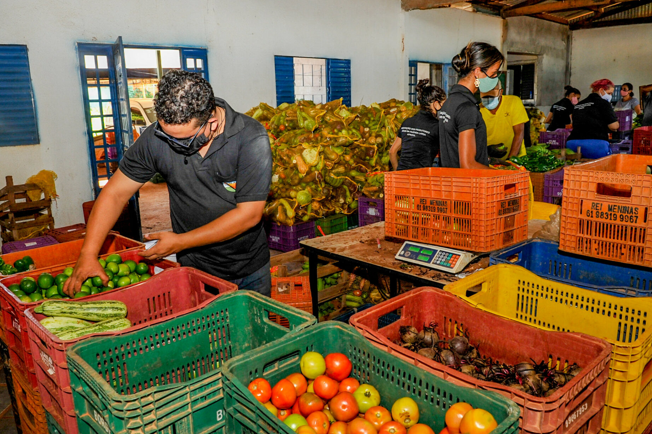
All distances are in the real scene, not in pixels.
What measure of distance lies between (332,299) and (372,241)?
112 centimetres

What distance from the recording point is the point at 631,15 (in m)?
17.8

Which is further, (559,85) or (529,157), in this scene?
(559,85)

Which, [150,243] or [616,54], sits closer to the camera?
[150,243]

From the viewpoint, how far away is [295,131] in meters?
6.44

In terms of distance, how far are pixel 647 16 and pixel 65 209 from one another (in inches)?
787

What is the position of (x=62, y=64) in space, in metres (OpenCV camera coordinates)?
(-3.74, -2.16, 6.79)

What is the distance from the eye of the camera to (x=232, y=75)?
8.77 metres

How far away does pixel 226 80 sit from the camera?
8697mm

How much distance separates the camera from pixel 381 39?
11709 mm

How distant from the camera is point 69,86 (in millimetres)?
6885

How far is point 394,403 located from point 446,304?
68cm

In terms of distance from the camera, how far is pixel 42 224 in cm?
642

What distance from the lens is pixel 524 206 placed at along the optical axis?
3.13m

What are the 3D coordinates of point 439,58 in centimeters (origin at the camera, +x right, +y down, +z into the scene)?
(320, -446, 1352)

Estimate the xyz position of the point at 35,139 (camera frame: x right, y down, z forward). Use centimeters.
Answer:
(-406, -108, 670)

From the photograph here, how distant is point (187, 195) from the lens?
106 inches

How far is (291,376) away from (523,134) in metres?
4.29

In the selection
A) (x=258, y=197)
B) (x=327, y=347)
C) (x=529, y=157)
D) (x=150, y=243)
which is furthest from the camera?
(x=529, y=157)

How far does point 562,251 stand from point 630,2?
1828 cm

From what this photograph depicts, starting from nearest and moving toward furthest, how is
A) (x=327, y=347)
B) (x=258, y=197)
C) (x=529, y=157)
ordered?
(x=327, y=347) → (x=258, y=197) → (x=529, y=157)

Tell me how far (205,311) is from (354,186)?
182 inches

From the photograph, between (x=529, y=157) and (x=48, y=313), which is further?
(x=529, y=157)
